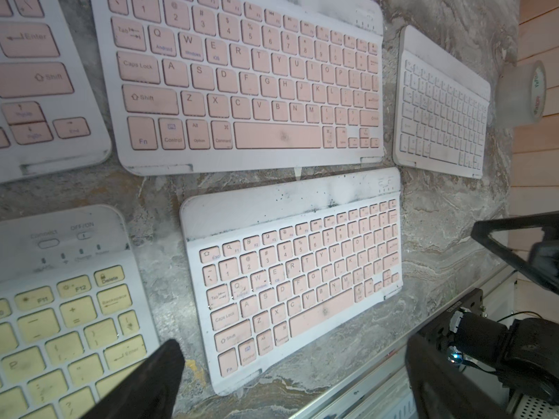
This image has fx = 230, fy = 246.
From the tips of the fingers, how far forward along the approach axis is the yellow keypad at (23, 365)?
0.6 in
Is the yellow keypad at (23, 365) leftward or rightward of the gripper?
left
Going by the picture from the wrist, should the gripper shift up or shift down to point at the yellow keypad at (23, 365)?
down
